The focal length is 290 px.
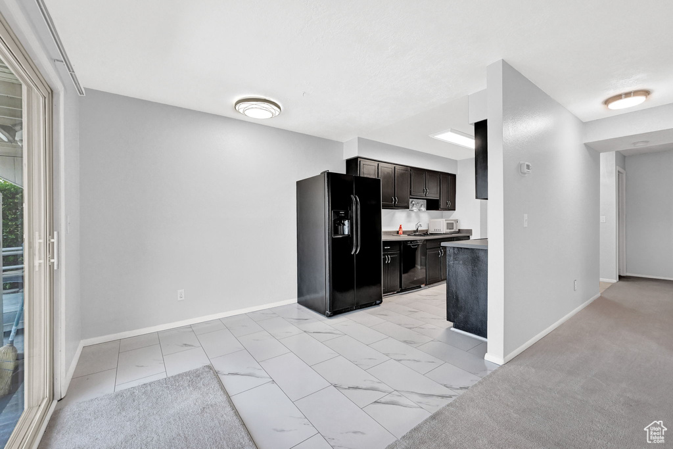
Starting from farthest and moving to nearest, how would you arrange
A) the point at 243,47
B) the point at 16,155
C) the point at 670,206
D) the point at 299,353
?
1. the point at 670,206
2. the point at 299,353
3. the point at 243,47
4. the point at 16,155

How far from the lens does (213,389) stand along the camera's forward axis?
2.13m

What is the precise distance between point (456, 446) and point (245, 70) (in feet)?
10.4

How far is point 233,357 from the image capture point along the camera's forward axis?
2.63 m

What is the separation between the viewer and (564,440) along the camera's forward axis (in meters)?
1.60

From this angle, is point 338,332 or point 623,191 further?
point 623,191

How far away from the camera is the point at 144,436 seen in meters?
1.67

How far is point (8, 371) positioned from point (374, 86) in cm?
335

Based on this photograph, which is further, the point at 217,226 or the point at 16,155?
the point at 217,226

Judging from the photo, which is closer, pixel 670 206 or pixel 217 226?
pixel 217 226

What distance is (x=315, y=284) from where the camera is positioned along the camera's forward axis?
13.1 ft

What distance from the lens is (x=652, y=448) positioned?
1.53 meters

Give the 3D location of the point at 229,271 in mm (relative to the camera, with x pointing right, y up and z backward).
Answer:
(-1389, -603, -3768)

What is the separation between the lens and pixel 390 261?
473 cm

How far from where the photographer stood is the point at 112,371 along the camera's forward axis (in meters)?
2.42

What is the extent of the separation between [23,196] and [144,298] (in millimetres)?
1829

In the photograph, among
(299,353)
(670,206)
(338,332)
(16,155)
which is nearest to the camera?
(16,155)

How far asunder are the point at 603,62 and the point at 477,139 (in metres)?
1.11

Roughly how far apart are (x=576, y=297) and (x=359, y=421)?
138 inches

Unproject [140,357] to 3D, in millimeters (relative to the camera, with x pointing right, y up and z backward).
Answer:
(-1793, -1213, -2664)

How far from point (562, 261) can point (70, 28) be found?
4.98m

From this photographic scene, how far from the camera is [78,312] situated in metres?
2.75

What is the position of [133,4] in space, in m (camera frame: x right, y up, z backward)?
(-1.29, 1.40, -1.85)
